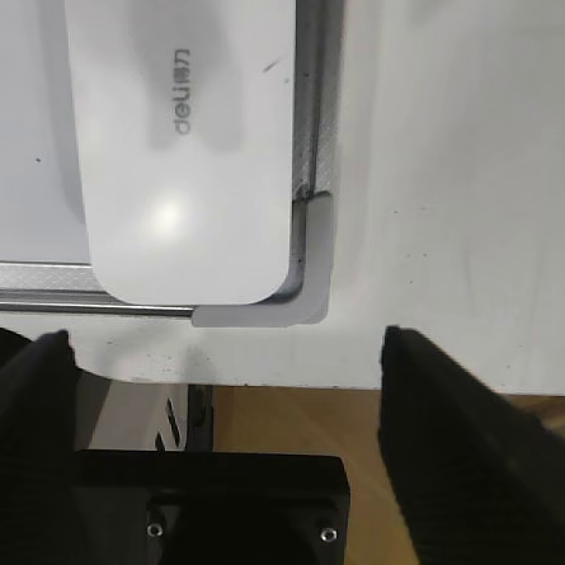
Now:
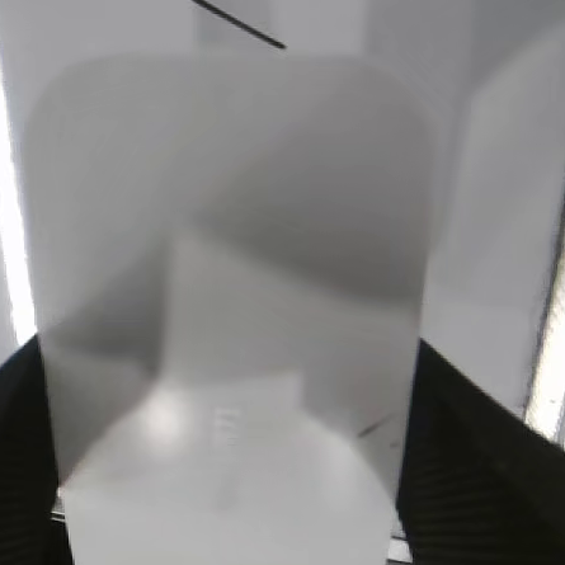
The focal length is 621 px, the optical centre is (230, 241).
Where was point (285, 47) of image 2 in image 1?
out of view
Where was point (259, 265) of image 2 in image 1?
out of view
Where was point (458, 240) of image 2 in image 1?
out of view
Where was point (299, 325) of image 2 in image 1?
out of view
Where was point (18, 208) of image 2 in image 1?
out of view
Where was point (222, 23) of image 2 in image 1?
out of view
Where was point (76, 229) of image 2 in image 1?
out of view
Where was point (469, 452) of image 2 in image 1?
on the gripper
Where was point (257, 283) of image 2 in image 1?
out of view
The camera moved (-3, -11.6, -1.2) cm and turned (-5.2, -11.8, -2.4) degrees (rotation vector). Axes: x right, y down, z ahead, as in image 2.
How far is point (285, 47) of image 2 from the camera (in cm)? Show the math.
In image 1: out of view, so can't triangulate
Depth by eye ≈ 17.7 cm
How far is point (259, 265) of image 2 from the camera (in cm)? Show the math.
In image 1: out of view, so can't triangulate
Depth by eye ≈ 9.3 cm
